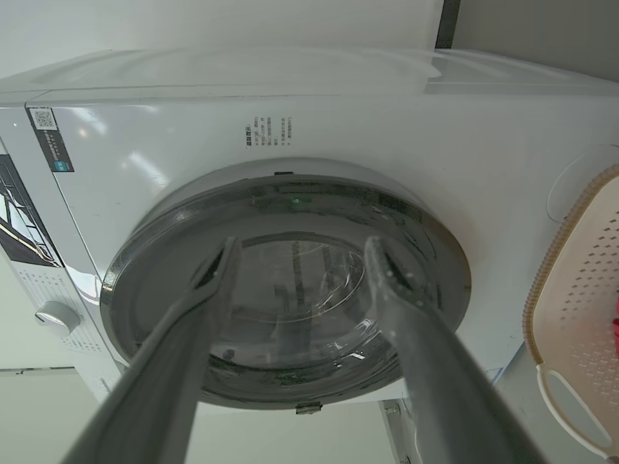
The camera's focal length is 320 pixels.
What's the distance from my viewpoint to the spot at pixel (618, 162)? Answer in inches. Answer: Close to 16.2 in.
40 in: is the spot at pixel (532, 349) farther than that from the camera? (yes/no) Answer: No.
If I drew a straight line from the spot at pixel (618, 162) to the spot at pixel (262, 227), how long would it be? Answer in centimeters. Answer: The distance is about 47.0 cm.
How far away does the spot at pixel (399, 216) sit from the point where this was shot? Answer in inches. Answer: 13.2 in, roughly.
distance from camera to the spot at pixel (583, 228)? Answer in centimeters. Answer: It's about 38.6 cm away.
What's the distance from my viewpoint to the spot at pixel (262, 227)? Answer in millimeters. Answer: The spot at pixel (262, 227) sits about 342 mm away.
